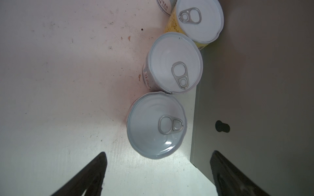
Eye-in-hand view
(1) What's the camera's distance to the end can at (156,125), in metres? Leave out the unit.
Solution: 0.131
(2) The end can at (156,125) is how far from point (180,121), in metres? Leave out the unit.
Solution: 0.031
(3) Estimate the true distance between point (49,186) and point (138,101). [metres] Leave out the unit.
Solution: 0.169
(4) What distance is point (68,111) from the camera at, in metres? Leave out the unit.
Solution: 0.160
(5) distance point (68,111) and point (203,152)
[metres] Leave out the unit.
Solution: 0.213
